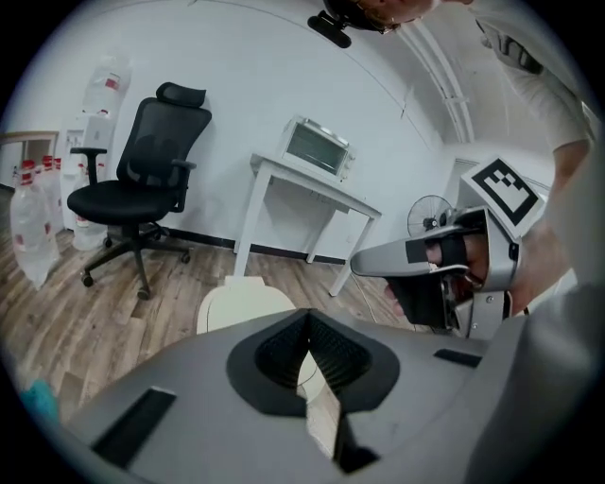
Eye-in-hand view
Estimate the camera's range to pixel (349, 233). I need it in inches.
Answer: 61.6 in.
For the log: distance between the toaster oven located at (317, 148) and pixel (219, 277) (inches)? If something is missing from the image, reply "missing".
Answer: 36.6 in.
